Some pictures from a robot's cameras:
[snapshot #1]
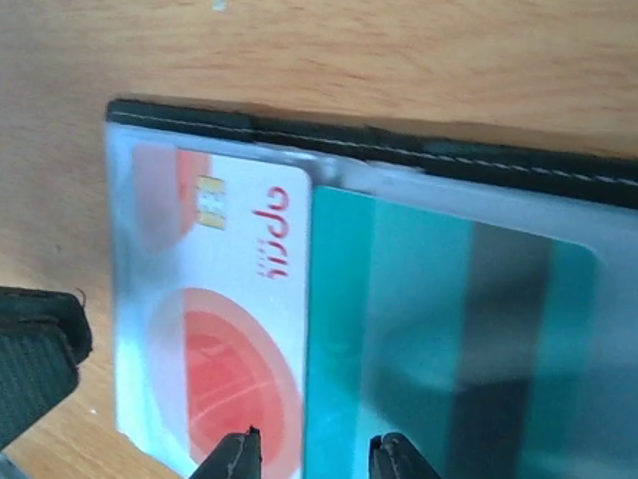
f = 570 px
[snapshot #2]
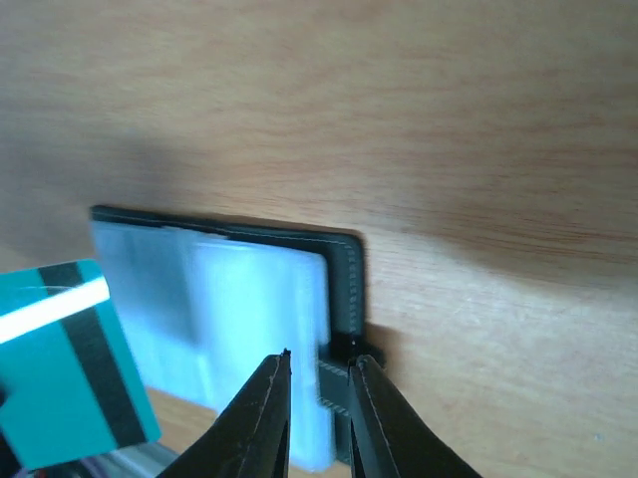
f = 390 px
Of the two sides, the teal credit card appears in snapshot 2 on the left.
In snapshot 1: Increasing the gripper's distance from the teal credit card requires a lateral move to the left.
